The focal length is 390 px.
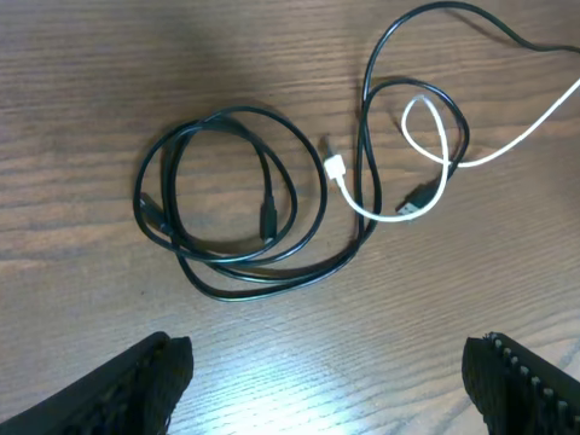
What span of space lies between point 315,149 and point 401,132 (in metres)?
0.077

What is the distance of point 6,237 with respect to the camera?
25.7cm

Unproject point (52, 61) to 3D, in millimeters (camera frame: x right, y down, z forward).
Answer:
(-156, -104, 276)

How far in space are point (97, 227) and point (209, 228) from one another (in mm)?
70

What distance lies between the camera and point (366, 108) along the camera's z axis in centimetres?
30.7

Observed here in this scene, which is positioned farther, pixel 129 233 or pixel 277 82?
pixel 277 82

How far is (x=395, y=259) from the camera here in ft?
0.998

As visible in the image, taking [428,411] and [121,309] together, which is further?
[428,411]

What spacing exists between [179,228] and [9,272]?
10.1 cm

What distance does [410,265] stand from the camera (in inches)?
12.04

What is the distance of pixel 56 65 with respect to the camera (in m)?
0.276

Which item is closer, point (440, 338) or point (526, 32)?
point (440, 338)

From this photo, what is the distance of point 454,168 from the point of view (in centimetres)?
32.2

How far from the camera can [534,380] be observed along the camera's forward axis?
0.066 meters

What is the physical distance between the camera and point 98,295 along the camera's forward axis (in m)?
0.263

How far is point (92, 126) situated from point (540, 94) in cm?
38.4

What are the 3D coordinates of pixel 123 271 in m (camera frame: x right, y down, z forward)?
(-0.107, 0.035, 0.267)

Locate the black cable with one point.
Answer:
(363, 144)
